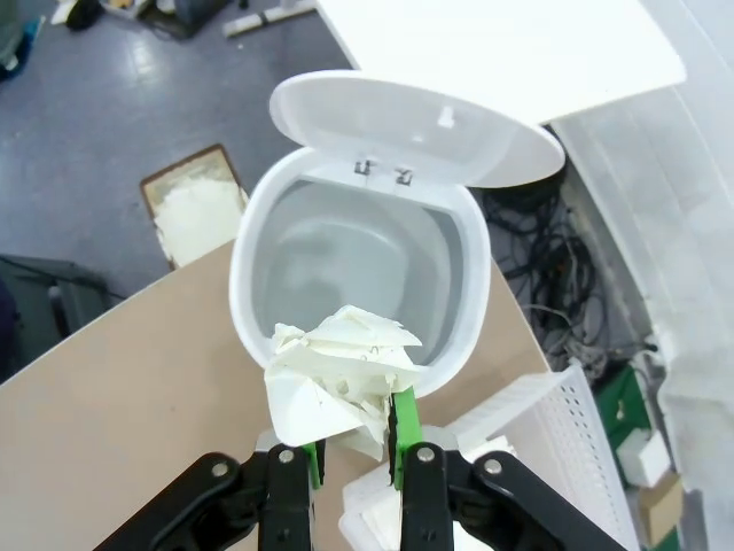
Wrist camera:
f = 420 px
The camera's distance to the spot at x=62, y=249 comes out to 1082 mm.
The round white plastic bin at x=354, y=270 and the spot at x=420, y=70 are 237 mm apart.
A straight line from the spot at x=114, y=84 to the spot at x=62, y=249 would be 613 mm long.
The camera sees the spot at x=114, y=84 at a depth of 1170 mm.
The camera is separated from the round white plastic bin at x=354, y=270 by 307 mm.
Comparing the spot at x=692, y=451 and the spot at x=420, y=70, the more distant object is the spot at x=692, y=451.
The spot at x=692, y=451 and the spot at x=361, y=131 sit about 1863 mm from each other.
